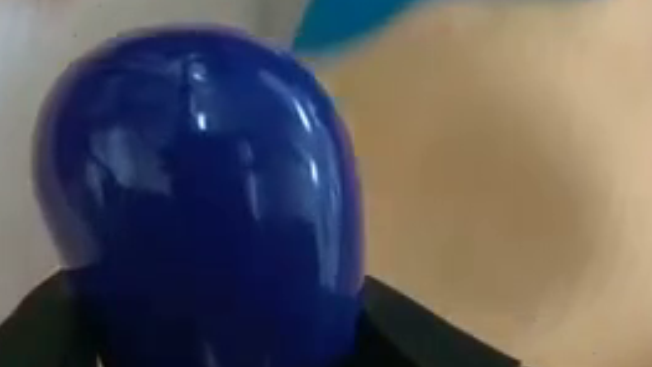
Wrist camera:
What depth does the camera see the spot at pixel (x=219, y=154) at?
Approximately 80 mm.

Is distance camera to the spot at pixel (x=16, y=152) smaller than 300 mm? Answer yes or no.
yes

Work out how far the spot at pixel (x=219, y=154) is from the spot at pixel (x=576, y=266).
Somewhere around 107 mm.

Find the distance between the spot at pixel (x=187, y=323) and the camera.
83 mm.

How far away does the spot at pixel (x=97, y=216) sit from the point where this was shot?
It's about 81 mm away.

How far does the camera sit from the spot at pixel (x=189, y=6)?
I'd estimate 243 mm.

Are the camera and the spot at pixel (x=576, y=266) separated by more than 80 mm? Answer yes or no.
yes

Give me the range from the camera to the spot at pixel (x=90, y=298).
Around 85 mm.

